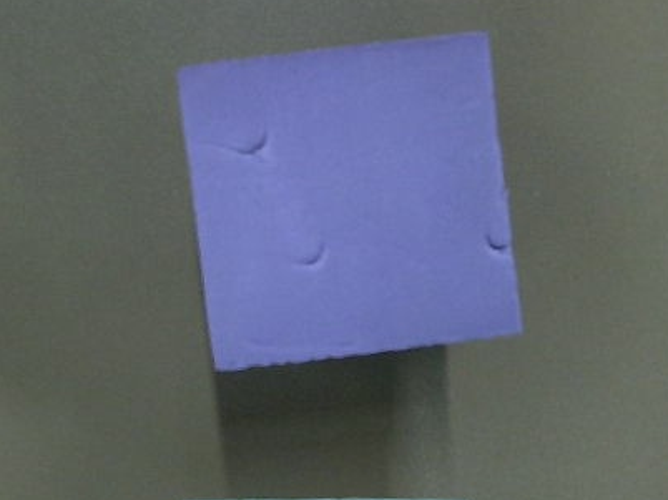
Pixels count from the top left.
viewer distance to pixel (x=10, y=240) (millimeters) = 201
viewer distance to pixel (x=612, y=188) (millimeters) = 217
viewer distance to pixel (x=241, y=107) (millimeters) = 147
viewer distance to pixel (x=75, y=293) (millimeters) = 204
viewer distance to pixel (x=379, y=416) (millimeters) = 215
